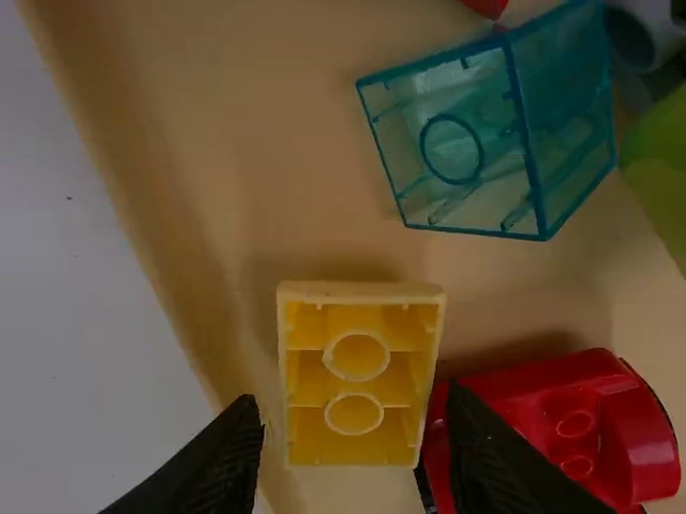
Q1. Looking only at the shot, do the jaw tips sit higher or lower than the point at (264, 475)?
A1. higher

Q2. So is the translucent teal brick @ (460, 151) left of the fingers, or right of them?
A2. right

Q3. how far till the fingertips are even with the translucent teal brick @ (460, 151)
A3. around 0.5 cm

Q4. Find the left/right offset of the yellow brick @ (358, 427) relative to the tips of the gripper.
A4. right by 0.1 cm

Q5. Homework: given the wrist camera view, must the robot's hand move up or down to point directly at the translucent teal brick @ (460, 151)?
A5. up

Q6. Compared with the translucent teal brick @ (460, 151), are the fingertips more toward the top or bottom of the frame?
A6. bottom

